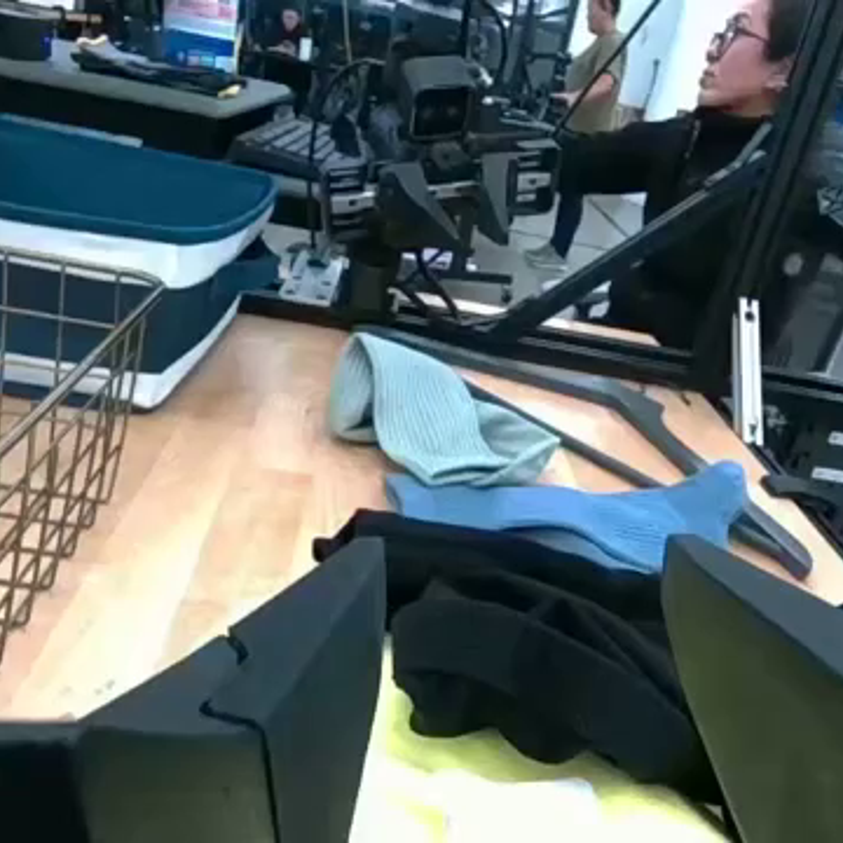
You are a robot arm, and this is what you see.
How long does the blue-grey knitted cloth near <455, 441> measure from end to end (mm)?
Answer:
159 mm
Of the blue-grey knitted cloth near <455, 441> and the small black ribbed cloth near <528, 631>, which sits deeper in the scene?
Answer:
the blue-grey knitted cloth
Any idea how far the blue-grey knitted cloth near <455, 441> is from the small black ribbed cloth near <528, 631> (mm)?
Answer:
306 mm
